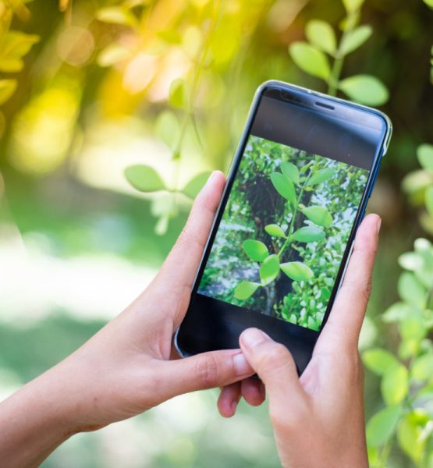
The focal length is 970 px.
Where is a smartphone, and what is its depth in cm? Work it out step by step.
Location: (285, 221)
Edge pixels: (233, 348), (334, 97)
Size in the image = sqrt((334 - 233)^2 + (348 - 97)^2) = 271 px
True size ≈ 14.0 cm
Depth = focal length * true size / size in the image = 970 * 14.0 / 271 = 50.1 cm
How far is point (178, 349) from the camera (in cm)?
48.8
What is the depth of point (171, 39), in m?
0.518
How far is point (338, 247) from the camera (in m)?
0.498
